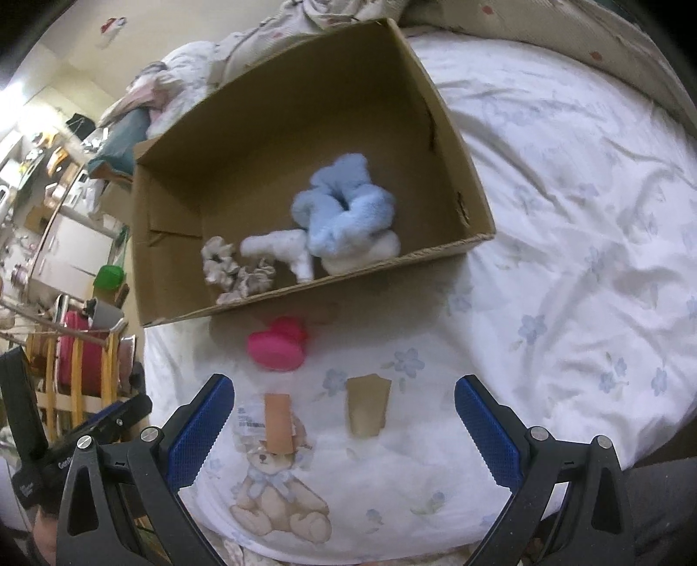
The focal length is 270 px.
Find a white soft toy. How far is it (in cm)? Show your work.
Position in the image: (386, 244)
Endpoints: (323, 266), (399, 240)
Apparent size = sqrt((399 - 323)^2 + (266 - 240)^2) = 80 px
True size ≈ 6.2 cm
Depth = focal length * true size / apparent size = 270 * 6.2 / 80 = 20.9 cm
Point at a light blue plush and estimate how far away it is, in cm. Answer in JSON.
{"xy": [337, 230], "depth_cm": 18.2}
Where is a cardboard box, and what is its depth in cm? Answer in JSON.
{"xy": [228, 170], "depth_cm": 27.4}
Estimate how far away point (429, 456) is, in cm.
16.1
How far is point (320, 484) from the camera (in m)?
0.181
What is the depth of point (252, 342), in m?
0.205
